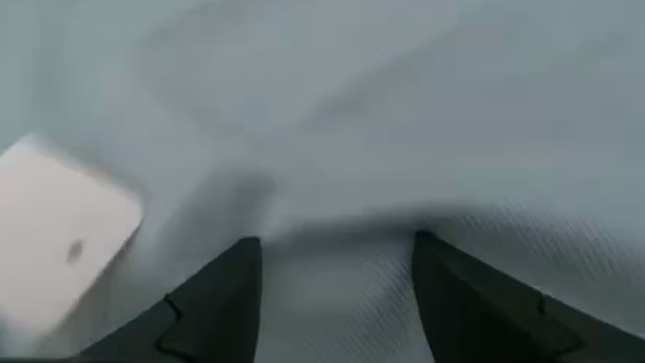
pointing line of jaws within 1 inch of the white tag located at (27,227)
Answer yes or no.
no
